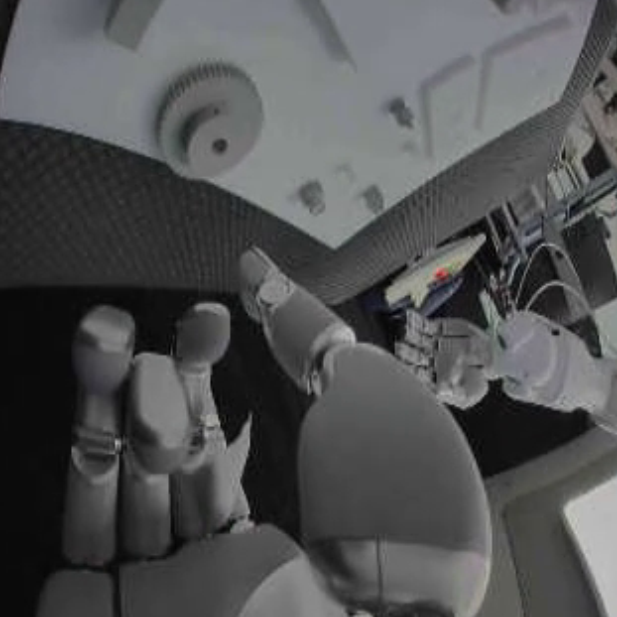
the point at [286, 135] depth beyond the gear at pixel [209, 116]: 2.5 inches
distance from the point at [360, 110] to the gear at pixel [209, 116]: 4.7 inches
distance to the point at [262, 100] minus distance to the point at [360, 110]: -1.6 inches
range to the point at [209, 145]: 5.2 inches
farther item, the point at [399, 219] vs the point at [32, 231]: The point at [399, 219]
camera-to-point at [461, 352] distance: 14.8 inches
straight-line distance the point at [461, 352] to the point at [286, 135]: 13.5 inches
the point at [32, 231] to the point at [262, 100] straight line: 6.4 inches
